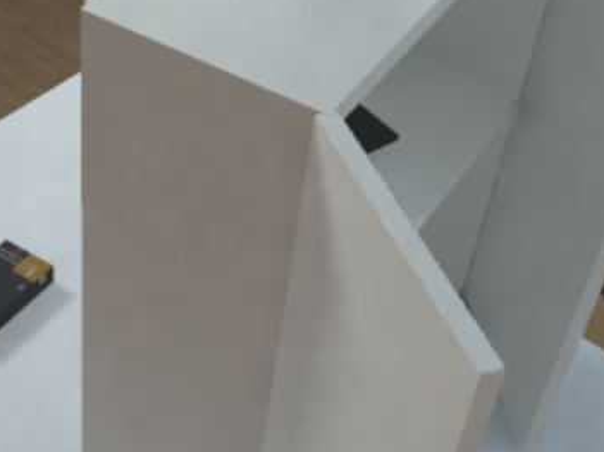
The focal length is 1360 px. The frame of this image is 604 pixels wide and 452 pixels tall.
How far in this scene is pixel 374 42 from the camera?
839 millimetres

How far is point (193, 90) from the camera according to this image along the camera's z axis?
0.824 meters

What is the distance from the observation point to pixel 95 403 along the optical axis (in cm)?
107.7

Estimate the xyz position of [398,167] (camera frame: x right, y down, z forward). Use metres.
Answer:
(0.078, -0.047, 1.130)

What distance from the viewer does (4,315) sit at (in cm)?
128.4

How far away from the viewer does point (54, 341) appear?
4.222 ft

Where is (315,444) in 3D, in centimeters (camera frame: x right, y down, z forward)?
(0.9, 14.2, 88.2)

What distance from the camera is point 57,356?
127.3 cm

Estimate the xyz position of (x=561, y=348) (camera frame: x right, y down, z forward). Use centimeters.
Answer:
(21.7, 10.3, 115.7)

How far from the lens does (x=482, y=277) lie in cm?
134.2

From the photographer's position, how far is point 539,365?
120.6 centimetres

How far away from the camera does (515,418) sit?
1266 millimetres
